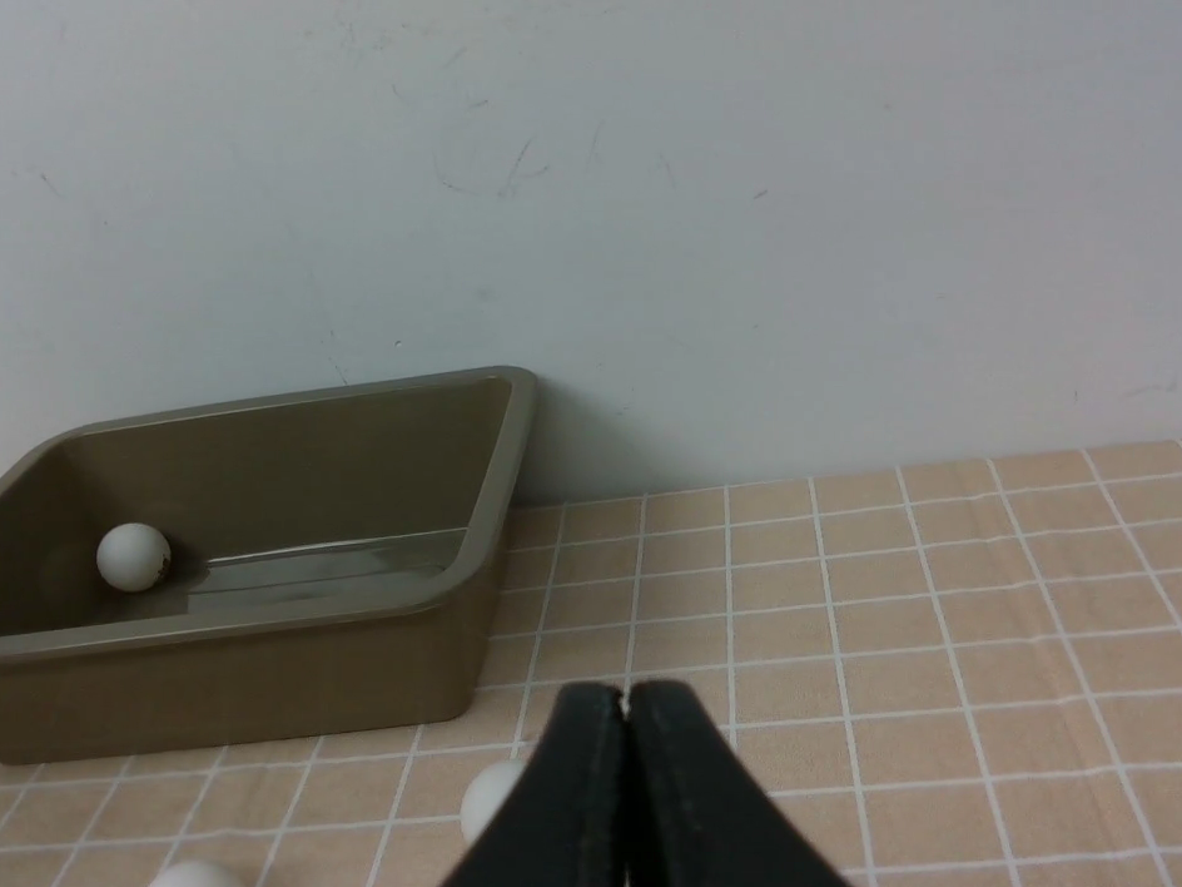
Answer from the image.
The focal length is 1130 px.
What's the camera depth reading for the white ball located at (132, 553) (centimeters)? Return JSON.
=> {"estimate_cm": 65}
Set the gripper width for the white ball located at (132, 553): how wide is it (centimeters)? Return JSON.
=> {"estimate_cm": 4}
